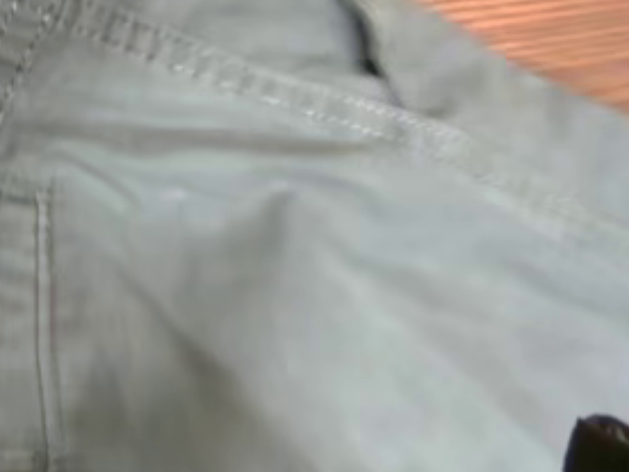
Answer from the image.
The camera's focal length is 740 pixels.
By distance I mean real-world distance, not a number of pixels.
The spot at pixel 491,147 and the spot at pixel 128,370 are 13 centimeters apart.
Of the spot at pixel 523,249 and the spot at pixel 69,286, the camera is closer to the spot at pixel 69,286.
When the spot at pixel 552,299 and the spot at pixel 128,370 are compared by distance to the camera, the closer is the spot at pixel 128,370.
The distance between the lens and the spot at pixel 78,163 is 19 centimeters.
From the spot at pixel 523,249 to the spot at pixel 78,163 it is 14 centimeters.
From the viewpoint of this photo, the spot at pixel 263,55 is 21 centimeters away.
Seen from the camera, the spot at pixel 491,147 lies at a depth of 24 centimeters.
